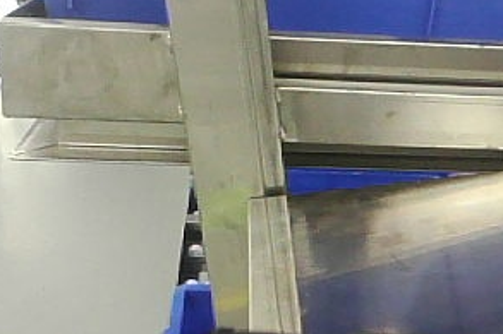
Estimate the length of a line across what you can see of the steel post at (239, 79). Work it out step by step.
Actual span: about 6.1 cm
Edges: (179, 88), (272, 75)
Apparent span = sqrt((272 - 179)^2 + (88 - 75)^2) = 94 px
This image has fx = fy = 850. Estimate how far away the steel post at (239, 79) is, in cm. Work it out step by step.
Distance from the camera = focal length * actual span / apparent span = 850 * 6.1 / 94 = 55.2 cm
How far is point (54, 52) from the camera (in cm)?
58.5
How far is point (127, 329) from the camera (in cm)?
185.5
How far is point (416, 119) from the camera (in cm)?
58.6
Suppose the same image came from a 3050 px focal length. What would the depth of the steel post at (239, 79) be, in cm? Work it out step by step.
Distance from the camera = focal length * actual span / apparent span = 3050 * 6.1 / 94 = 197.9 cm
